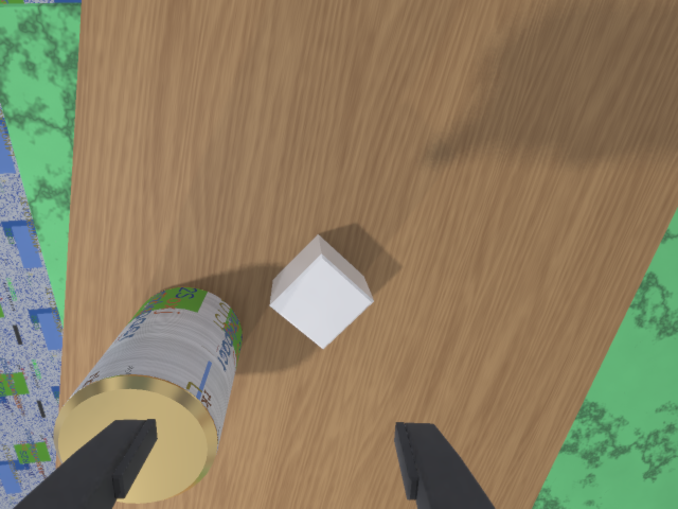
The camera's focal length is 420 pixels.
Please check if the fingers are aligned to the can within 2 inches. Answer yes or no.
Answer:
no
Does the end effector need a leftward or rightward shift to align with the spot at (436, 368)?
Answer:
right
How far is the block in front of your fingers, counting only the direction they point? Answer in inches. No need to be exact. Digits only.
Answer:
6
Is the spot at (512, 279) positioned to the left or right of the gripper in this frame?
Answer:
right
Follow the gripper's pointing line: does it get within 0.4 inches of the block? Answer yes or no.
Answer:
no
